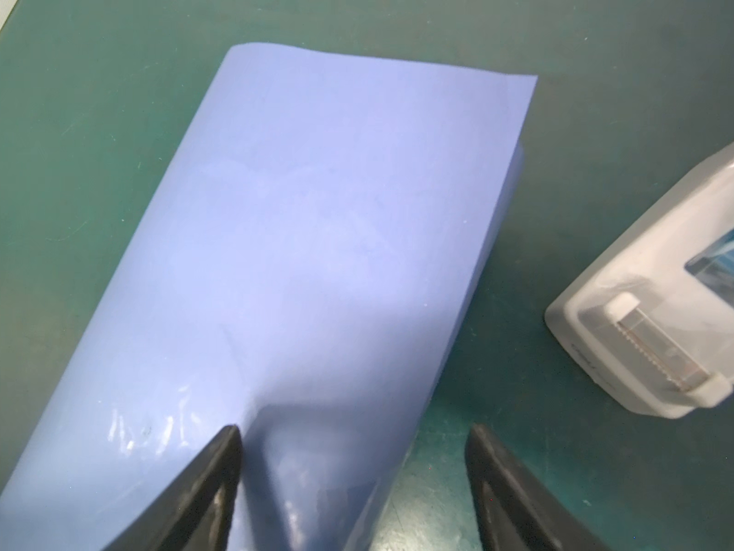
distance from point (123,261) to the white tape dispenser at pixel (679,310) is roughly 21.3 centimeters
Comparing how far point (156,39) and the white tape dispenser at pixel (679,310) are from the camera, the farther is point (156,39).
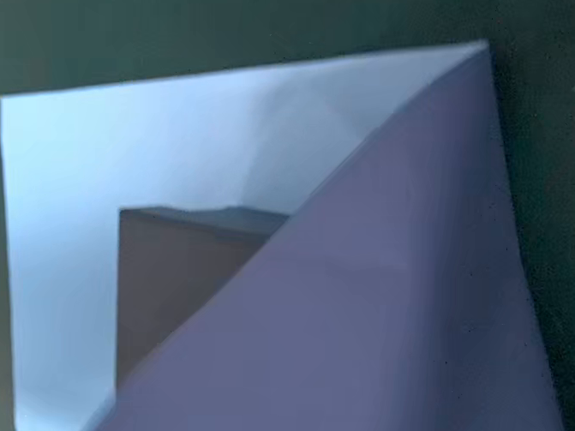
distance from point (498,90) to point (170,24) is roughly 16.5 centimeters
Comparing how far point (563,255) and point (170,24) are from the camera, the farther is point (170,24).
